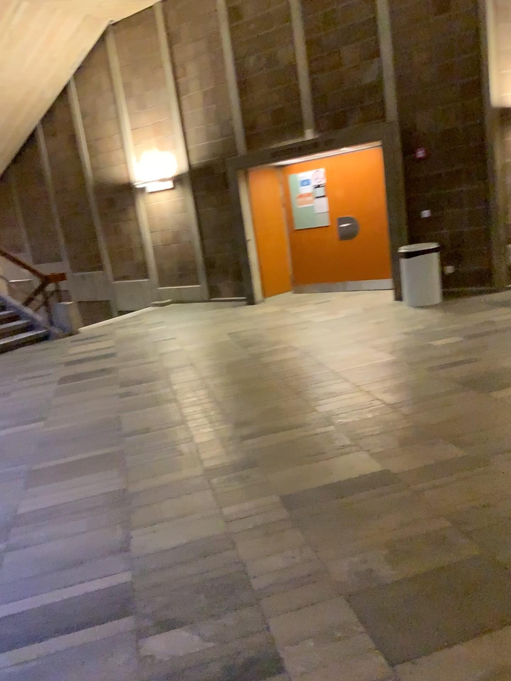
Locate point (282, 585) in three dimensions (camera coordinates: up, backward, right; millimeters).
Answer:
(-972, -2178, 107)

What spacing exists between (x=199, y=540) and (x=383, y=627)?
97 cm

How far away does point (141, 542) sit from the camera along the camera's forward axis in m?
2.62

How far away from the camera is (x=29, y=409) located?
4.94 meters

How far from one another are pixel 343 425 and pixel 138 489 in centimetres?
133

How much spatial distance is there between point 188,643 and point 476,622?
38.0 inches

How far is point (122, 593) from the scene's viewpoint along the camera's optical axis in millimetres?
2270

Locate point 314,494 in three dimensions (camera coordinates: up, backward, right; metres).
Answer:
(-0.81, -2.83, 0.30)

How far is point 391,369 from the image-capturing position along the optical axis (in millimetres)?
4562

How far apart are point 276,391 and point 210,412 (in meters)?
0.58

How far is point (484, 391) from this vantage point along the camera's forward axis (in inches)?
150

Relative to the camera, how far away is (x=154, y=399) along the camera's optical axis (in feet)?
15.4

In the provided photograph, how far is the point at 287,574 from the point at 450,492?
908mm

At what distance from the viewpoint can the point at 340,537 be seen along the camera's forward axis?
2.43 m

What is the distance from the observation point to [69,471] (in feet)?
11.7

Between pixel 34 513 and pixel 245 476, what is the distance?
1154mm

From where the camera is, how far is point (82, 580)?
2.40 meters

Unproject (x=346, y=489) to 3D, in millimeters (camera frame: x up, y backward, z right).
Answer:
(-783, -2830, 459)
